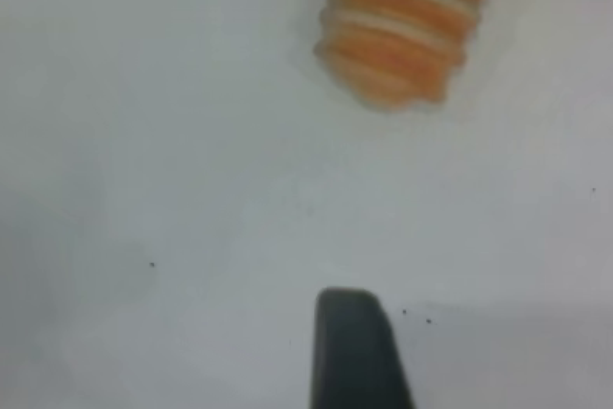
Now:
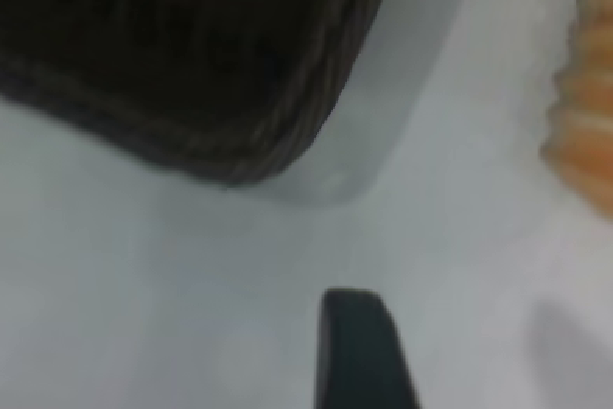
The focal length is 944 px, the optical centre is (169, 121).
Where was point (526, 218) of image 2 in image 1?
[301, 110]
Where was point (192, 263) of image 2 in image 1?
[7, 162]
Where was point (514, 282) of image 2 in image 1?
[291, 163]
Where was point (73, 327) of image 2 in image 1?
out of view
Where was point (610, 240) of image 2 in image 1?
[367, 125]
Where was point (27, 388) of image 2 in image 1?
out of view
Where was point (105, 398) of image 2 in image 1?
out of view
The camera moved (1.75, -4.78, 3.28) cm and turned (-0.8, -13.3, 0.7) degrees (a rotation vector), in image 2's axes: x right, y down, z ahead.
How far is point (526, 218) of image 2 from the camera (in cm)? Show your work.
Match in image 1: (301, 110)
Lens distortion: small
Corrected for the turn = (301, 110) rotated by (0.8, 13.3, -0.7) degrees = (536, 93)
Parallax in y = 93 - 218 = -125 px
Pixels from centre = 93 - 121 = -28 px
Depth = (focal length * move down - pixels from centre * move ahead) / parallax = (944 * (-4.78) - (-28) * 3.28) / (-125) = (-4512.32 - (-91.84)) / (-125) = -4420.48 / (-125) = 35.4 cm
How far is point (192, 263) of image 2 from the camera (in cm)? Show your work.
Match in image 1: (7, 162)
Lens distortion: small
Corrected for the turn = (7, 162) rotated by (0.8, 13.3, -0.7) degrees = (228, 149)
Parallax in y = 149 - 263 = -114 px
Pixels from centre = 149 - 121 = 28 px
Depth = (focal length * move down - pixels from centre * move ahead) / parallax = (944 * (-4.78) - 28 * 3.28) / (-114) = (-4512.32 - 91.84) / (-114) = -4604.16 / (-114) = 40.4 cm
